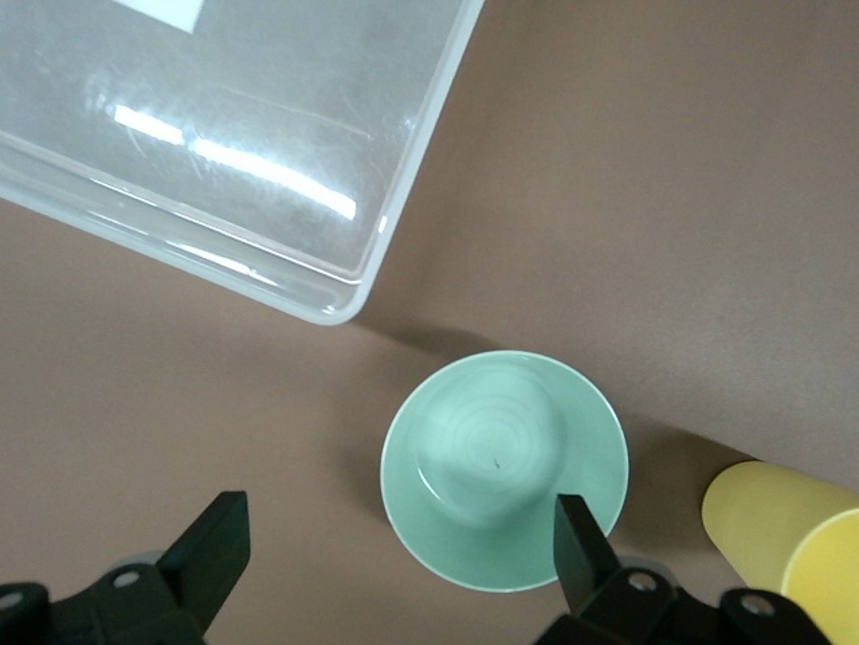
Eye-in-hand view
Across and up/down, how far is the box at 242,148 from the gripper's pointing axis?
Left: 9.1 cm and up: 14.7 cm.
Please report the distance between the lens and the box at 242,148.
27.2 cm.
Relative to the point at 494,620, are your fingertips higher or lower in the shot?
Higher.
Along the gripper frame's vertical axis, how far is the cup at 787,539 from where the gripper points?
Down: 3.6 cm.
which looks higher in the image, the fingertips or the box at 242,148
The box at 242,148.
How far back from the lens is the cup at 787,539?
22.8 cm.
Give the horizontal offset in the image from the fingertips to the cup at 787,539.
Right: 16.6 cm.
